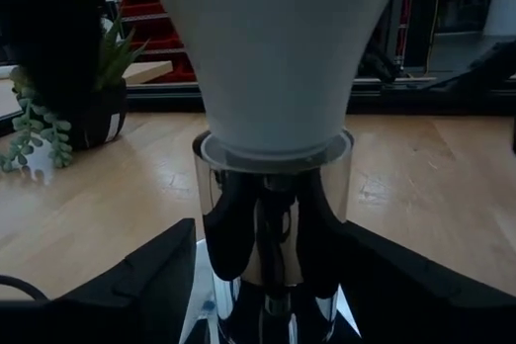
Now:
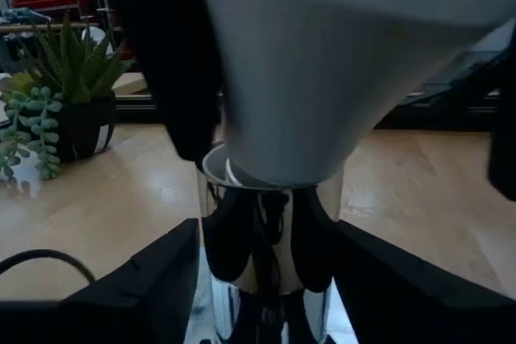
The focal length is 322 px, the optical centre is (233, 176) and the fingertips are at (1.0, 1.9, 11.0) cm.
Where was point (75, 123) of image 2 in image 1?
[87, 111]
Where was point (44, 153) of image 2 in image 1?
[57, 142]
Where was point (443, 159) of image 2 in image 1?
[462, 143]
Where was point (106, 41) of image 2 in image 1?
[115, 30]
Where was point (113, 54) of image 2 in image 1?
[122, 42]
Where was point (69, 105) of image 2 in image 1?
[81, 93]
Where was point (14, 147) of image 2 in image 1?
[27, 136]
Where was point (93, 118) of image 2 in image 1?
[104, 106]
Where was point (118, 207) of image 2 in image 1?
[130, 194]
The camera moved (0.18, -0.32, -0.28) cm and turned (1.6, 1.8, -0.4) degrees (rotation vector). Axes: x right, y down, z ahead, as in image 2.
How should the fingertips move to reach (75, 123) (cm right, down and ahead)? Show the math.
In image 1: (87, 111)
Lens distortion: small
Without the rotation = (87, 111) rotated by (-1.6, -1.8, 0.4) degrees = (76, 118)
Shift in y = 118 − 123 = -5 px, too small to triangulate
Depth by eye ≈ 28.7 cm
Right of the camera = (x − centre x) × depth ÷ focal length = (75 − 233) × 28.7 ÷ 322 = -14.1 cm
Down from the camera = (y − centre y) × depth ÷ focal length = (123 − 176) × 28.7 ÷ 322 = -4.7 cm
From the fingertips = (right, down, depth) − fingertips = (-14.1, -4.7, 28.7) − (1.0, 1.9, 11.0) = (-15.1, -6.6, 17.7) cm
Would the fingertips close on that exact spot? no
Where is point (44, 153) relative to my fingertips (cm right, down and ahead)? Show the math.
In image 1: (57, 142)
Lens distortion: small
Without the rotation = (57, 142) rotated by (-1.6, -1.8, 0.4) degrees = (44, 149)
Shift in y = 149 − 153 = -4 px, too small to triangulate
Depth by eye ≈ 27.1 cm
Right of the camera ≈ -16.1 cm
Down from the camera ≈ -1.9 cm
From the fingertips = (right, down, depth) − fingertips = (-16.1, -1.9, 27.1) − (1.0, 1.9, 11.0) = (-17.1, -3.8, 16.1) cm
Would the fingertips close on that exact spot? no
